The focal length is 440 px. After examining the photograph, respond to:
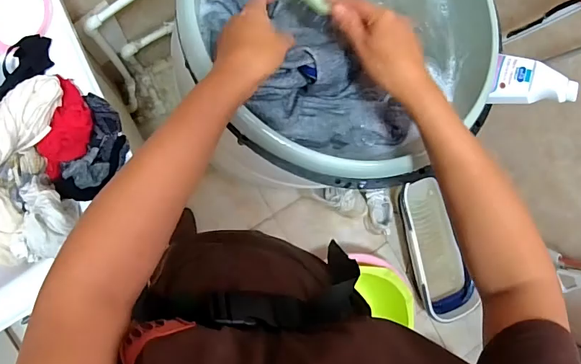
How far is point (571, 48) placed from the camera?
0.776 metres

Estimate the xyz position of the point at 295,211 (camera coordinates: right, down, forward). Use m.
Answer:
(0.016, 0.097, 1.448)

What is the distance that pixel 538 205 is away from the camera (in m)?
1.165

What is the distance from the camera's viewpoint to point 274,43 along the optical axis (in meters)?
0.417

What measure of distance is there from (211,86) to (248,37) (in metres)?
0.067

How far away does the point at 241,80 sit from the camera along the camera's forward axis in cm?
38.8

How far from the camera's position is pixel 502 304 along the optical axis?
1.236 feet

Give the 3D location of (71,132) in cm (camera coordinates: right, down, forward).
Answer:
(-29.4, -6.6, 54.0)

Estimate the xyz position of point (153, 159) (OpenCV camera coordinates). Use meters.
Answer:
(-0.111, -0.018, 0.347)

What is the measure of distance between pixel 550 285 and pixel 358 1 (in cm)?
34.5

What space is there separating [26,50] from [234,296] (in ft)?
1.557

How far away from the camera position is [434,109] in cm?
40.0

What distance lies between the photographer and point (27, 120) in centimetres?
51.0

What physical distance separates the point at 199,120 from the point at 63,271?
168mm

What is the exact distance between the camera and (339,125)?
21.41 inches

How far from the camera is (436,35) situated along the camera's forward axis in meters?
0.589
